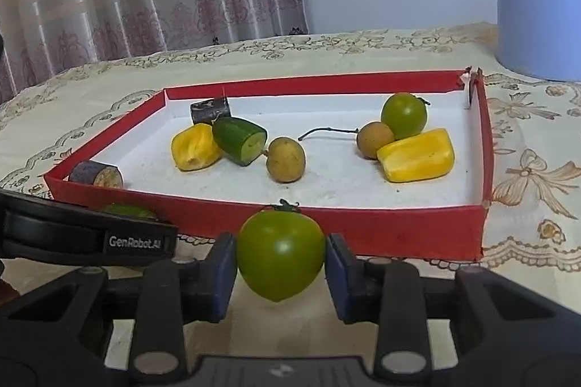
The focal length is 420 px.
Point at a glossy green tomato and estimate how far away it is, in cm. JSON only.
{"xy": [278, 243], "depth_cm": 13.3}
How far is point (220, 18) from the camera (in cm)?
132.0
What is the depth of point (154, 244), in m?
0.174
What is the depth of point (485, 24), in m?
0.611
